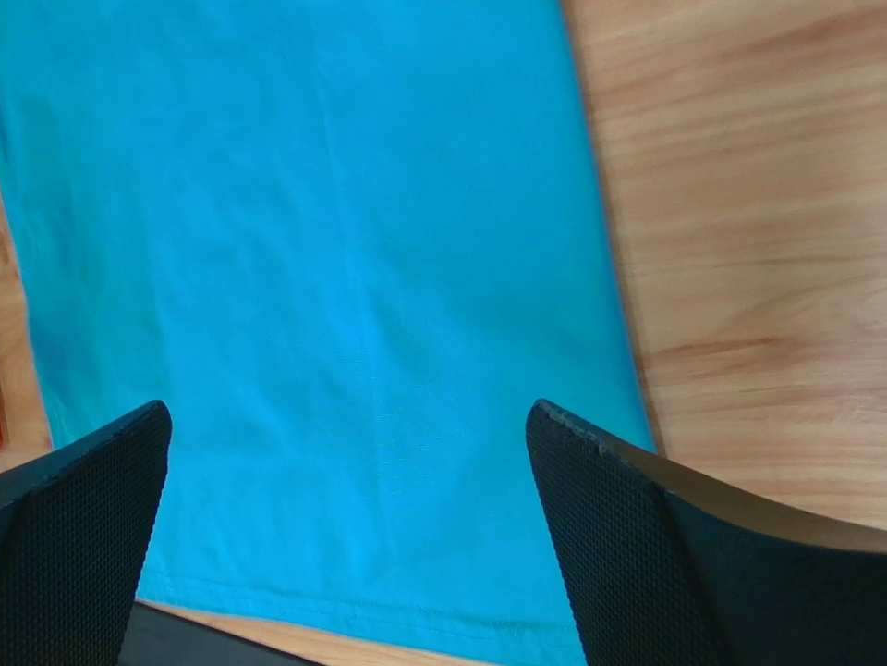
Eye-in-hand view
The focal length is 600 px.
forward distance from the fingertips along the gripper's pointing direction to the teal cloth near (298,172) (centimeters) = 16.6
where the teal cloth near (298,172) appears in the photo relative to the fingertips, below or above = above
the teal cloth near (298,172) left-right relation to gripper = left
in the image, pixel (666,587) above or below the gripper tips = below
